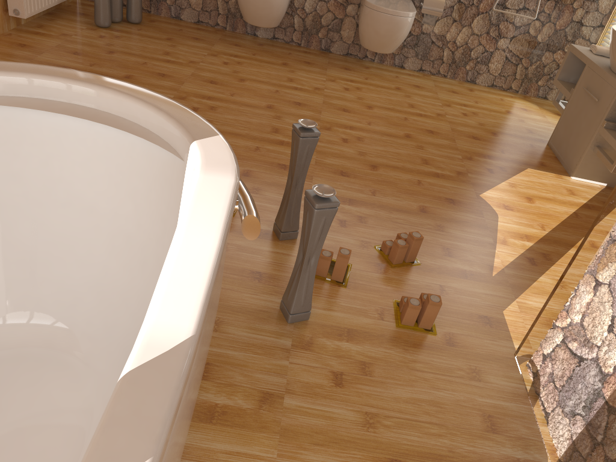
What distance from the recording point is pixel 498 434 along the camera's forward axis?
1511 millimetres

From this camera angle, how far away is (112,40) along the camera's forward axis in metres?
3.52

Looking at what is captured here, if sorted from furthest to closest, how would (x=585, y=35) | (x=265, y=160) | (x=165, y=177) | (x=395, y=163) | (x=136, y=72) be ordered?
(x=585, y=35) > (x=136, y=72) > (x=395, y=163) > (x=265, y=160) > (x=165, y=177)

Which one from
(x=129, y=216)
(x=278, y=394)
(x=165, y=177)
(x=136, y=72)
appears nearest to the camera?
(x=165, y=177)

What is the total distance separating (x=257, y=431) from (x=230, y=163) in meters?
0.72

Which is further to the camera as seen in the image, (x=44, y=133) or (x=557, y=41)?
(x=557, y=41)

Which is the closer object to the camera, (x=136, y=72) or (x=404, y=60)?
(x=136, y=72)

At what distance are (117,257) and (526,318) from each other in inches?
56.8

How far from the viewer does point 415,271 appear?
2.07 metres

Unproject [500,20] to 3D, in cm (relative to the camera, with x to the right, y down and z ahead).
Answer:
(144, -158, 401)

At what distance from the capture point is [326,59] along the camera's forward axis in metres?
4.08

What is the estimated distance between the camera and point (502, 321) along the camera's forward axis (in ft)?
6.31

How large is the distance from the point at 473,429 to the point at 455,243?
3.12 feet

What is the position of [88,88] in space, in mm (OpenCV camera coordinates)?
(-511, -333, 1243)

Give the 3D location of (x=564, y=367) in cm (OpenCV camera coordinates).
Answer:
(72, 38, 149)

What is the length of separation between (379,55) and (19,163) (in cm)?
340

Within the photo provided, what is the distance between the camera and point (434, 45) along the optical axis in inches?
163

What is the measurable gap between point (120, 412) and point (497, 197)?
7.90ft

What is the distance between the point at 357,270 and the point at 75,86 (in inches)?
45.7

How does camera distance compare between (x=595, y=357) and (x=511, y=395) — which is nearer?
(x=595, y=357)

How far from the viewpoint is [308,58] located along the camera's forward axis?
4035 millimetres

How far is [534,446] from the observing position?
150 cm

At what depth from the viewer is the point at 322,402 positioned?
1.49 metres
